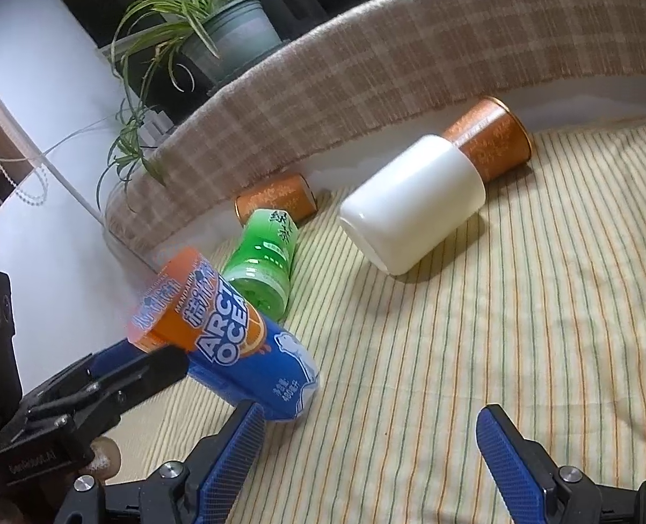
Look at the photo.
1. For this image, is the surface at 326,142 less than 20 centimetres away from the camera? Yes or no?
No
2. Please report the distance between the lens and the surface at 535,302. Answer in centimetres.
Around 17.6 centimetres
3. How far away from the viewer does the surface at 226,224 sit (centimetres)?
Around 53.4 centimetres
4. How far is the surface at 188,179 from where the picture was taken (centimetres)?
Around 46.8 centimetres
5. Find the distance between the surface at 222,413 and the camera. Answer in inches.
Around 10.6 inches
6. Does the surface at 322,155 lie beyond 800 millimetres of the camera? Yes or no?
No
